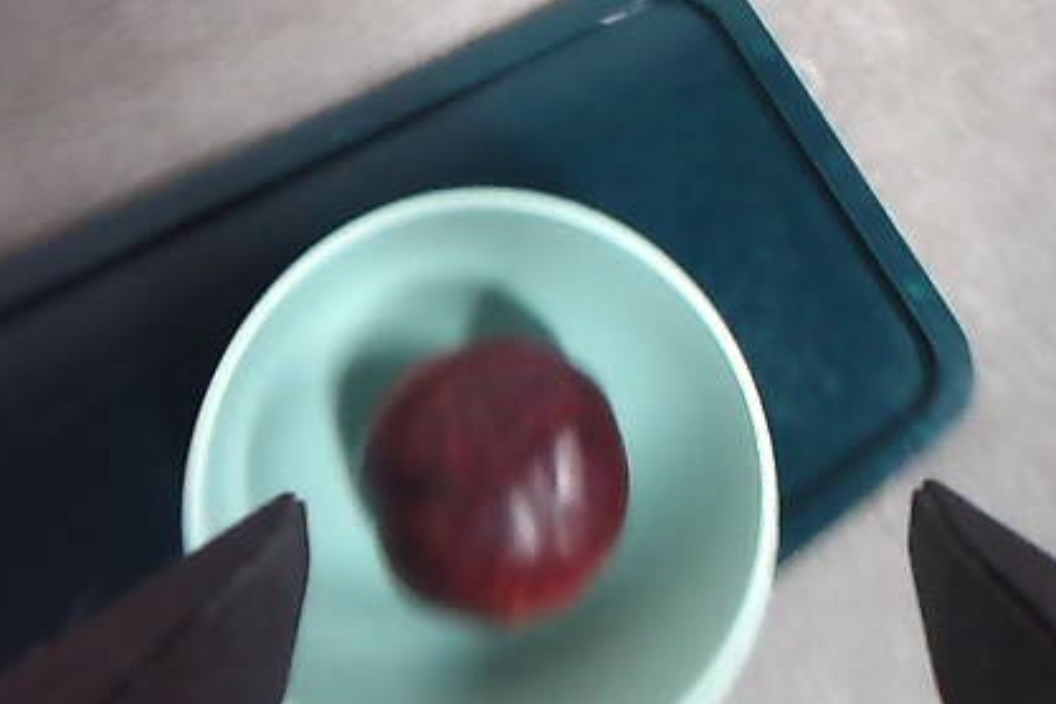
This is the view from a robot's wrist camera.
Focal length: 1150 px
Operator: Tell me the distance from the viewpoint to the plum at (497, 479).
Robot: 9.3 inches
Operator: check: width of the plum at (497, 479) < 1.7 inches?
Robot: no
